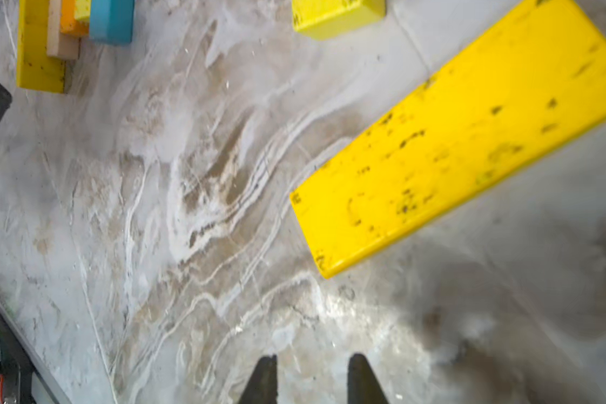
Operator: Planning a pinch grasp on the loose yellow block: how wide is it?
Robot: Approximately 3.0 cm
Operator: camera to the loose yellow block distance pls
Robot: Approximately 8.9 cm
